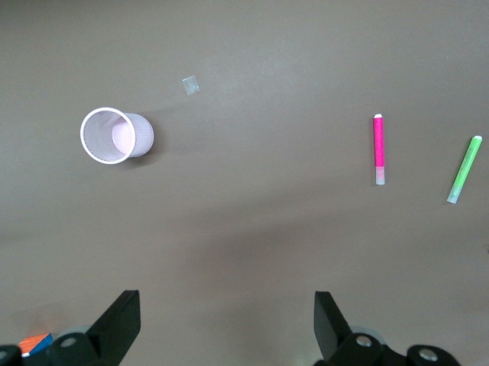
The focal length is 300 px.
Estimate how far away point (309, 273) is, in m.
0.605
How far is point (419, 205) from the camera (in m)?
0.572
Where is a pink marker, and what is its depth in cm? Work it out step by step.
Position in the image: (377, 118)
Edge pixels: (378, 113), (380, 184)
Apparent size = √((380 - 378)² + (184 - 113)²) = 71 px
Real size ≈ 13.3 cm
Depth = focal length × real size / apparent size = 300 × 13.3 / 71 = 56.2 cm
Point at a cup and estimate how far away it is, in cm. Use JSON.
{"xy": [114, 135], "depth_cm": 55.9}
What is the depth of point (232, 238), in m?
0.596
